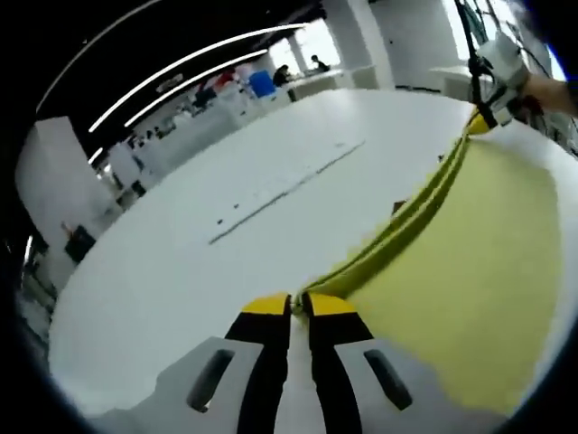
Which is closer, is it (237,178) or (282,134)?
(237,178)

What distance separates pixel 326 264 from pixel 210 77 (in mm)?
6763

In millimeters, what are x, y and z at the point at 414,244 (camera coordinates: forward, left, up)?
(139, -100, -26)

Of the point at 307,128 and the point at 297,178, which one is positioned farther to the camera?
the point at 307,128

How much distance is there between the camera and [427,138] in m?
0.255

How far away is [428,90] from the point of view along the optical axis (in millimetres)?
2904

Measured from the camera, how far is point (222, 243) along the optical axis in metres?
0.228

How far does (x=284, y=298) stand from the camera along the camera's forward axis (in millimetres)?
100

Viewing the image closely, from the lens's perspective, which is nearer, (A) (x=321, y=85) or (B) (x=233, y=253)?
(B) (x=233, y=253)

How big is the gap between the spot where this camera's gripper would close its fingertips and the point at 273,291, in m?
0.043

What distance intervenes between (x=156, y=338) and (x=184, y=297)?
69 mm

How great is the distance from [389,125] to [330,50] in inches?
209.22

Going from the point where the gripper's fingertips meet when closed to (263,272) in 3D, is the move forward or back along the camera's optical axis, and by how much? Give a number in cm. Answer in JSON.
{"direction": "forward", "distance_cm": 5.3}

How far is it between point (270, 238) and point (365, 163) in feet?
0.550

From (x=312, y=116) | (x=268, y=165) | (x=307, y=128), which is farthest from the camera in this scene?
(x=312, y=116)

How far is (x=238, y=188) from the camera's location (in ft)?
1.061

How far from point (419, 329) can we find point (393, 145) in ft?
0.885

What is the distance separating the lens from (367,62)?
9.467ft

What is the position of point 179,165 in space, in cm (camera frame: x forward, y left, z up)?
(70.8, 51.4, 20.7)

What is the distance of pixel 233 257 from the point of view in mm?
205

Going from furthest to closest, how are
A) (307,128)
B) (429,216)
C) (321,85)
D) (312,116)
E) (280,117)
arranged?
(321,85) > (280,117) > (312,116) > (307,128) > (429,216)

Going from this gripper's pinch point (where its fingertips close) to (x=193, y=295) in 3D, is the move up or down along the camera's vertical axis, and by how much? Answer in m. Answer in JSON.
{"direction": "down", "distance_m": 0.041}

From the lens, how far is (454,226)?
0.128 m

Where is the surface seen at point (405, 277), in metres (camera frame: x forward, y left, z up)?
(0.126, -0.084, -0.049)

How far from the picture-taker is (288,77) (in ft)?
11.168

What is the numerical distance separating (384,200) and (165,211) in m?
0.458

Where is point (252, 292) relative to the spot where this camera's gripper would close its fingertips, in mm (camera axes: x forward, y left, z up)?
(39, 39, -22)
